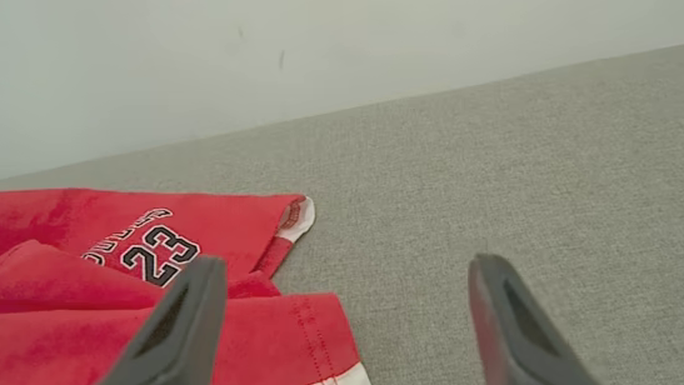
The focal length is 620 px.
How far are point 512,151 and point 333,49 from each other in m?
0.30

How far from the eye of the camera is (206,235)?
0.34 meters

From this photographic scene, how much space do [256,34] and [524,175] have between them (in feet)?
1.18

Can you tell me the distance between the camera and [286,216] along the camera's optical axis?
339mm

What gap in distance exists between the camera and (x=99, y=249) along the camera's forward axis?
0.33 m

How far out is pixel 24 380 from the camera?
25.3cm

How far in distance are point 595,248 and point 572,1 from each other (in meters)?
0.39

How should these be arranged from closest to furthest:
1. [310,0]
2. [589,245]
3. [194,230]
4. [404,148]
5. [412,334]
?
[412,334] → [589,245] → [194,230] → [404,148] → [310,0]

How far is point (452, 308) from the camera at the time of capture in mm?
274

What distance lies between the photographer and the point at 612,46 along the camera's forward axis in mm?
612

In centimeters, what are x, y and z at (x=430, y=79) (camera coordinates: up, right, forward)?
(11.7, 9.2, 63.5)

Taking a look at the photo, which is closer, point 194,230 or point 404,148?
point 194,230

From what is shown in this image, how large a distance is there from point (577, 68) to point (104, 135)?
48.8 cm

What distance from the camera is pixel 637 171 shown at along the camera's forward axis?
1.084ft

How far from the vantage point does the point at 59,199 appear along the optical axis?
381 mm

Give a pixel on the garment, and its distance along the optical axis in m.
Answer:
(6,360), 0.258 m

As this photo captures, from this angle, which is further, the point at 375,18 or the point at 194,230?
the point at 375,18

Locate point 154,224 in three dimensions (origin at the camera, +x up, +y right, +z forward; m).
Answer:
(-0.018, -0.104, 0.343)
